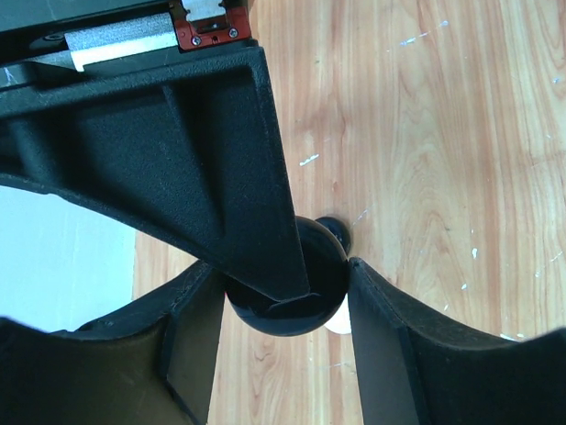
| proximity winner the black round charging case at [321, 268] vs the point at [125, 74] | The point at [125, 74] |
| the point at [344, 95] to the point at [275, 253] depth separation | 24.1 cm |
| depth difference (the point at [375, 43] farther than the point at [226, 60]) | 25.2 cm |
| the point at [418, 156] depth from viewpoint | 29.6 cm |
